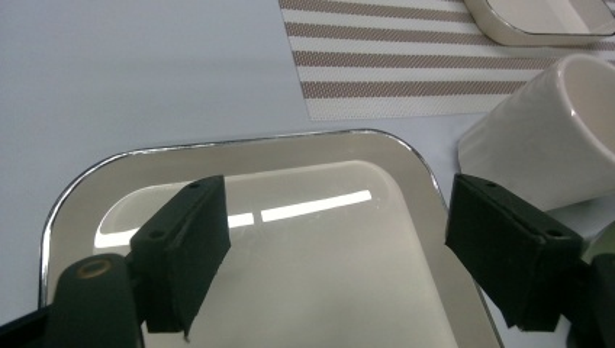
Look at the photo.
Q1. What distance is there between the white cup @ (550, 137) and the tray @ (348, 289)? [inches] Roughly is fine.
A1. 4

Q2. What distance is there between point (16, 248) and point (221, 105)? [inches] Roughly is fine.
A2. 4

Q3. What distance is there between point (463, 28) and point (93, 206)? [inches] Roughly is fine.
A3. 11

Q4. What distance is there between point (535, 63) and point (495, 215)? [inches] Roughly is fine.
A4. 10

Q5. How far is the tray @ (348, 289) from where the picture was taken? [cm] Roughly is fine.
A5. 14

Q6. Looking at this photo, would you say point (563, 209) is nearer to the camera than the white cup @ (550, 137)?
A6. No

